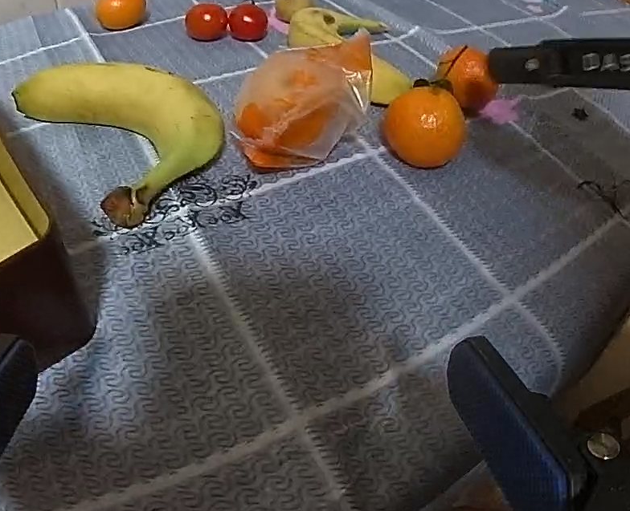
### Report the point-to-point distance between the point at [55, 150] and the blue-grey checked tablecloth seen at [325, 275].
15.4 cm

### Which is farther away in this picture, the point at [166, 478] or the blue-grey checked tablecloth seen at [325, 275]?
the blue-grey checked tablecloth seen at [325, 275]

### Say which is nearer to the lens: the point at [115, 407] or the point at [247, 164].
the point at [115, 407]

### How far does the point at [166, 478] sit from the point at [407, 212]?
15.2 cm

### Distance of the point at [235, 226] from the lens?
20.6 cm

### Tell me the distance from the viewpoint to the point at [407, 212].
22.5 cm

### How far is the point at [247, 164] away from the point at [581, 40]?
16.3 cm

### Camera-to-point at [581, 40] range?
15.9 cm

